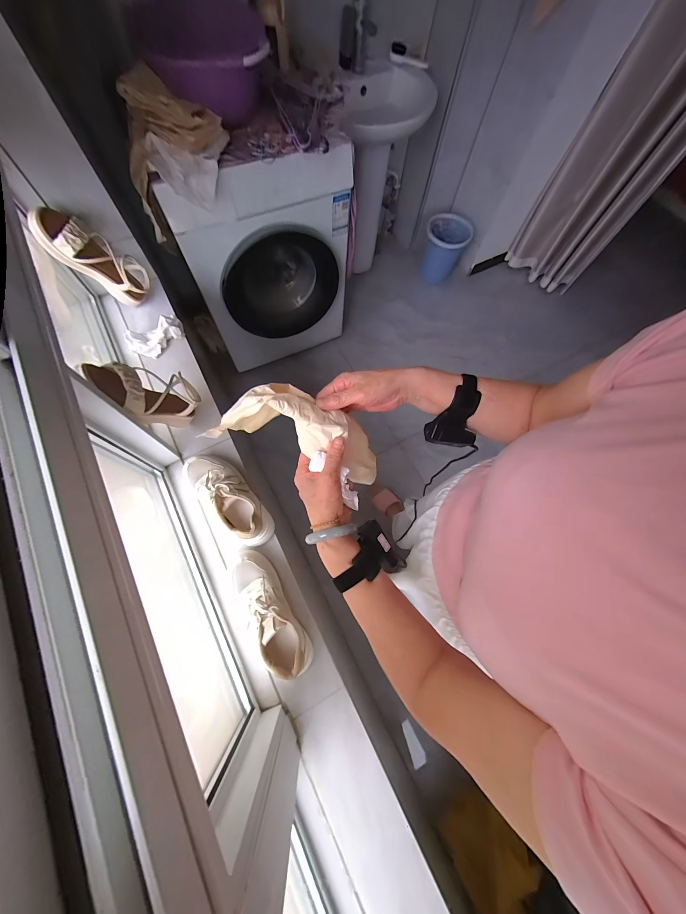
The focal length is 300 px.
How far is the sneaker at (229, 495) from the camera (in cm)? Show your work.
Edge pixels: (196, 455), (263, 544)
Actual size across the line of sight ~ 24.6 cm
Size in pixels = sqrt((263 - 196)**2 + (544 - 455)**2) = 111 px
Distance = focal length * actual size / size in pixels = 300 * 24.6 / 111 = 66.5 cm
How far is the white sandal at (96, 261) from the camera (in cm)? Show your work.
Edge pixels: (28, 212), (146, 297)
Actual size across the line of sight ~ 36.2 cm
Size in pixels = sqrt((146 - 28)**2 + (297 - 212)**2) = 145 px
Distance = focal length * actual size / size in pixels = 300 * 36.2 / 145 = 74.9 cm
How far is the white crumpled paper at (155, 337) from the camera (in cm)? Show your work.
Edge pixels: (129, 348), (182, 325)
Actual size across the line of sight ~ 15.4 cm
Size in pixels = sqrt((182 - 129)**2 + (348 - 325)**2) = 58 px
Distance = focal length * actual size / size in pixels = 300 * 15.4 / 58 = 79.7 cm
